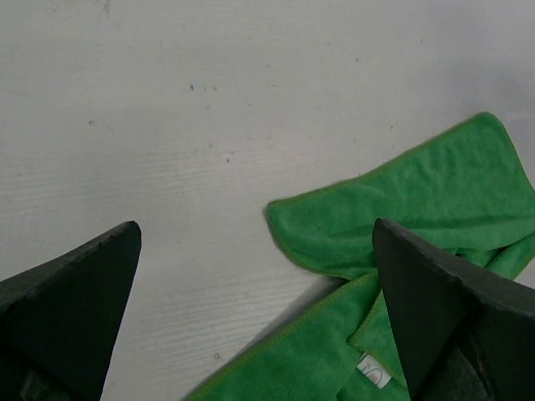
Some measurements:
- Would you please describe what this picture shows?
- A crumpled green cloth with a small white tag lies on a whitish, marked surface, with two dark gripper fingers at the lower edges of the view.
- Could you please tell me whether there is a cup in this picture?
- No, there isn't a cup.
- Tell me the sideways distance I'd have to cover to line up with the green towel at (436, 187). Measure in inches. No need to be exact.
- It's 6 inches to the right.
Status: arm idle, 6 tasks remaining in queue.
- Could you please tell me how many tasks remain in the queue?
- There are 6 tasks remaining in the queue.
